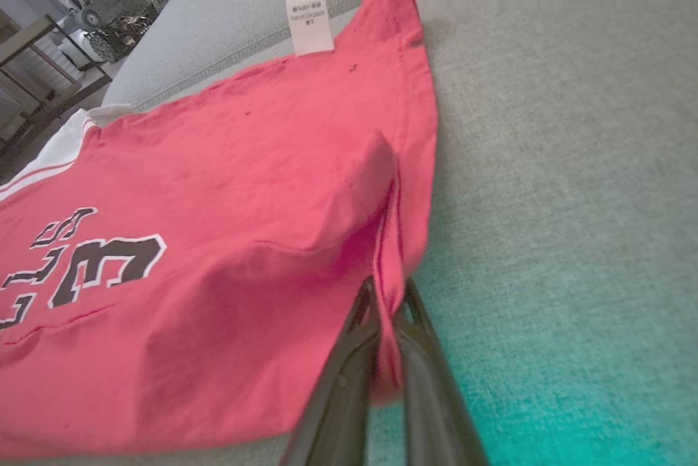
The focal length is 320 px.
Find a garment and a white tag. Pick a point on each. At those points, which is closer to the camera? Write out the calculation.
Garment: at (183, 303), depth ≈ 9.9 cm
White tag: at (313, 39), depth ≈ 20.0 cm
Comparison: 9.9 < 20.0
Closer to the camera: garment
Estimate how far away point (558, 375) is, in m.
0.085
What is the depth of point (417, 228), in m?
0.108
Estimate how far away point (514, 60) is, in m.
0.150
